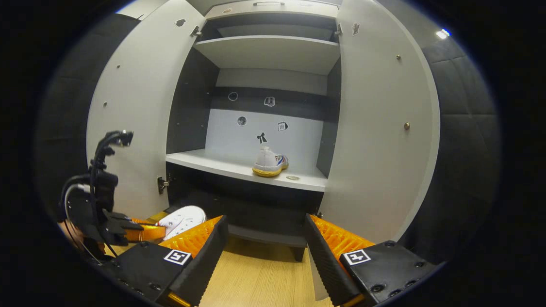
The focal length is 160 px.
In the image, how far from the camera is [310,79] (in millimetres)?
569

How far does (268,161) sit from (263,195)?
0.310m

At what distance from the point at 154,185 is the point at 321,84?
2.388 feet

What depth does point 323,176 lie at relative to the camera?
1.461 ft

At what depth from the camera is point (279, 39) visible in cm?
33.9

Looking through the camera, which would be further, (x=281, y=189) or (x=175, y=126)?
(x=281, y=189)

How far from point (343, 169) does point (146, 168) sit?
472 millimetres

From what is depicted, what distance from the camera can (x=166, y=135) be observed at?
1.226ft

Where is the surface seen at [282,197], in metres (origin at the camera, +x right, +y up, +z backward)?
(0.039, -0.203, -0.611)

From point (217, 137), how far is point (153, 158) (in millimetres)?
331

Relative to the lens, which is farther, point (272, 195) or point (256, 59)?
point (272, 195)

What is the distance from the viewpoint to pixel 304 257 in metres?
0.389

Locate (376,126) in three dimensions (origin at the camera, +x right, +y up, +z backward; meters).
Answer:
(0.157, 0.046, -0.193)

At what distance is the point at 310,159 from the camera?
0.623 metres

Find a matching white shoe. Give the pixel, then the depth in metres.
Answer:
(269, 161), 0.361 metres

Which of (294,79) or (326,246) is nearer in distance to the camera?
(326,246)

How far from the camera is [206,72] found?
501 millimetres

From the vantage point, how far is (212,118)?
624 millimetres
